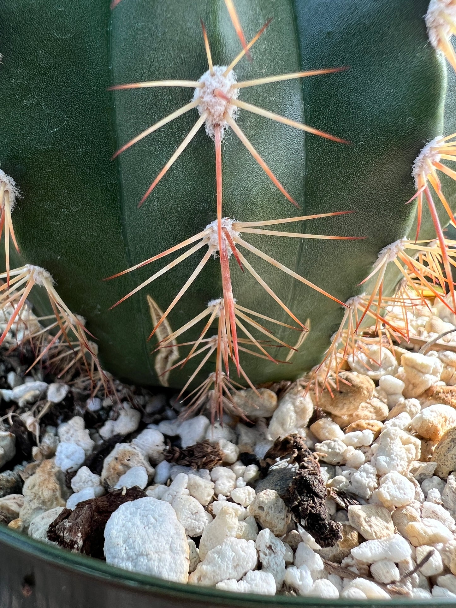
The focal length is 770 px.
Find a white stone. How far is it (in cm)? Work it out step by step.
Pixel: (148, 540)
Edges: (112, 514), (188, 568)
Size in the image = sqrt((188 - 112)**2 + (568 - 514)**2) = 93 px
Physical size ~ 1.3 cm
Depth = focal length * physical size / size in the image = 770 * 1.3 / 93 = 10.8 cm
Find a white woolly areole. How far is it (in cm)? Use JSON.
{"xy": [216, 101], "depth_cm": 9.3}
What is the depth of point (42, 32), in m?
0.10
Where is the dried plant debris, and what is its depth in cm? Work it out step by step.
Pixel: (306, 491)
Edges: (286, 437), (328, 545)
Size in the image = sqrt((328 - 286)**2 + (545 - 437)**2) = 116 px
Physical size ~ 1.7 cm
Depth = focal length * physical size / size in the image = 770 * 1.7 / 116 = 11.3 cm
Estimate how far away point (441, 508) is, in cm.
11.3
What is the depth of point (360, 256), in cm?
11.2
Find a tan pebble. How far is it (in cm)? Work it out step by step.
Pixel: (347, 394)
Edges: (322, 409), (372, 380)
Size in the image = sqrt((372 - 322)**2 + (409 - 380)**2) = 58 px
Physical size ~ 1.0 cm
Depth = focal length * physical size / size in the image = 770 * 1.0 / 58 = 13.3 cm
